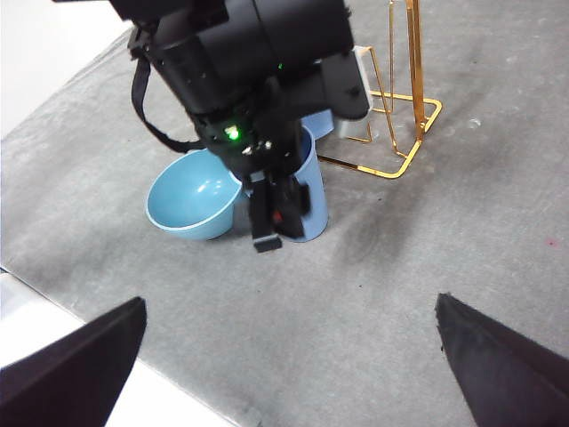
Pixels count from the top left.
In gripper-forward terms, how far away is the bowl at (191,197) from the tips? Roughly is fine. 36 centimeters
Where's the bowl at (191,197) relative to the claw, left or right? left
